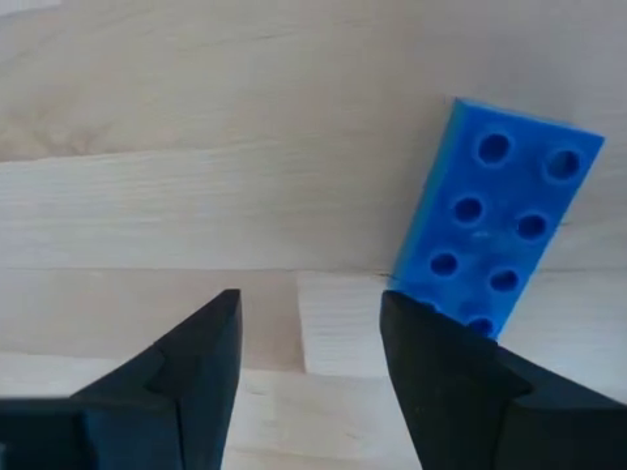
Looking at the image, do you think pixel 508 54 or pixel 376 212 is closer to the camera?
pixel 508 54

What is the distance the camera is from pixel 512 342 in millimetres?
155

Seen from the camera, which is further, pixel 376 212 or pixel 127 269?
pixel 127 269

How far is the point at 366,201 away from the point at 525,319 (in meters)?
0.068

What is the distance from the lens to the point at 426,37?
0.121 metres

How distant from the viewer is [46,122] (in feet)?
0.496

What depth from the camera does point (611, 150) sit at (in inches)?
4.94

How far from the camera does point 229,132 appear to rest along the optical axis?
14.1 cm

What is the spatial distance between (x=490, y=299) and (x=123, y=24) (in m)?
0.141

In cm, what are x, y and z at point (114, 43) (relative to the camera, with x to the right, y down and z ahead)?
(-6.7, -6.4, 13.5)

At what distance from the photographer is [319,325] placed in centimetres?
16.7

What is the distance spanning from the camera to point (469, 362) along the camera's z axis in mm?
70

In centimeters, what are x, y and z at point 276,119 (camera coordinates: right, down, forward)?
(-1.2, -3.8, 13.7)

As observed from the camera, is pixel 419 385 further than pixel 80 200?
No

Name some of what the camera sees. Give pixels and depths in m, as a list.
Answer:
- blue block (500, 223): 0.111 m

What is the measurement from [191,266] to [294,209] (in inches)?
2.00

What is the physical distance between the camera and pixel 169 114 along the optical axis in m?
0.142

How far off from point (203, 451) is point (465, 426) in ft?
0.143
